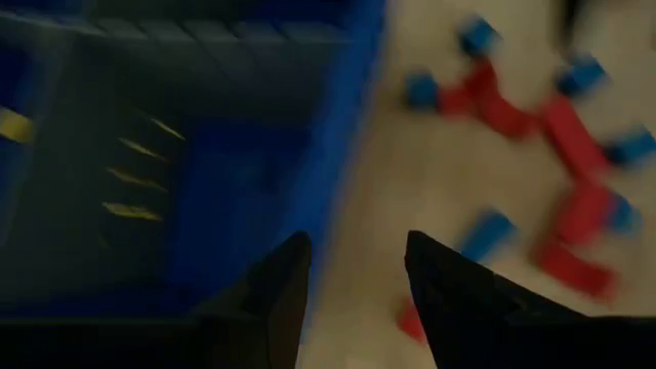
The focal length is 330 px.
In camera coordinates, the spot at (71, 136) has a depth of 0.25 m.
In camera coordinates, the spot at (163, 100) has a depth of 0.34 m.
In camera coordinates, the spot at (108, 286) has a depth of 0.30 m.
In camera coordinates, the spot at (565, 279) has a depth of 0.31 m.
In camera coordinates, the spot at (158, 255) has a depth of 0.36 m.
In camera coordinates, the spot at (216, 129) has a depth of 0.39 m.
